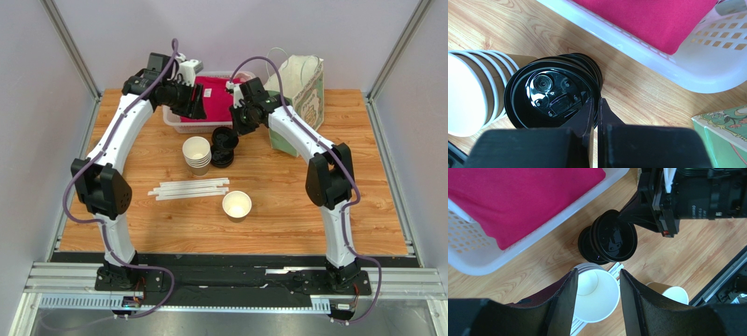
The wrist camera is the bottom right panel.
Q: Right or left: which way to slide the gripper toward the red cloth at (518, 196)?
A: It's left for the red cloth at (518, 196).
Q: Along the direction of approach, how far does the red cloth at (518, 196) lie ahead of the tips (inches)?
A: Estimated 6.0 inches.
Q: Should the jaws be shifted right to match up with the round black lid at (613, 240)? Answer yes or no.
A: yes
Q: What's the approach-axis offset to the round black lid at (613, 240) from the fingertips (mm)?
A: About 112 millimetres, forward only.
